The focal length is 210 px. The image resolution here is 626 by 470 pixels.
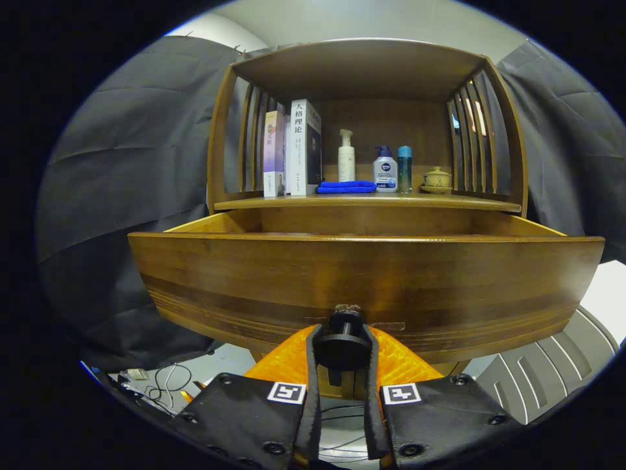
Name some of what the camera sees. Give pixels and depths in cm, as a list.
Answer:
- smooth wooden counter [486,203]: 24.5 cm
- soft folded cloth [347,187]: 47.5 cm
- drawer [366,287]: 14.5 cm

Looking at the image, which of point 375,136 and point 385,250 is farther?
point 375,136

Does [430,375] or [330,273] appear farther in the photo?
[330,273]

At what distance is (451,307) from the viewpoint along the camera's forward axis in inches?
5.20

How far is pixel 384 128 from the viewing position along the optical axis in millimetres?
562

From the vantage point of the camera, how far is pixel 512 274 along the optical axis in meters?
0.111

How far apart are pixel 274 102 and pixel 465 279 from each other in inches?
27.22

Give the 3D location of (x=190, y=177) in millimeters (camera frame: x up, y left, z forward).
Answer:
(300, 568, 826)

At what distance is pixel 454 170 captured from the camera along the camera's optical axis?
507 millimetres

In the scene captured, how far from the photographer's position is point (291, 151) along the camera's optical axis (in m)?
0.451

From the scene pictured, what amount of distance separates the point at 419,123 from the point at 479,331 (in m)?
0.668

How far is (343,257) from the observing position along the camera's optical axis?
144 mm

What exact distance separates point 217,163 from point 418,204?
1.208 feet

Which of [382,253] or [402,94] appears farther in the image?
[402,94]

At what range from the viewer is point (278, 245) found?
15.4cm

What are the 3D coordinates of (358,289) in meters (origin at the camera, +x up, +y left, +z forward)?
(-0.045, -0.032, 0.147)

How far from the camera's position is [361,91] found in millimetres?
499

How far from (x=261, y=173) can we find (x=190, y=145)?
0.627 meters
